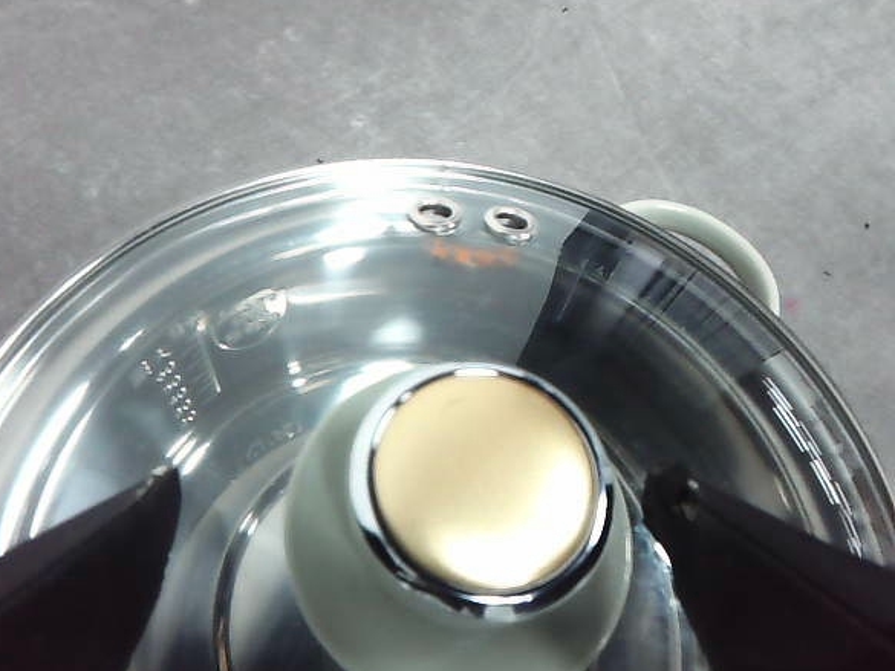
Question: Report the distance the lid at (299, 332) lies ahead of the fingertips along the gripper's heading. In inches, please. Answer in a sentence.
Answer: Counting only the direction the gripper points, the lid at (299, 332) is ahead of the jaw tips by 4.0 inches.

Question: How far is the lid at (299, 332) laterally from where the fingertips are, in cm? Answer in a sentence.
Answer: Measured left/right from the fingertips, the lid at (299, 332) sits 3.9 centimetres left.

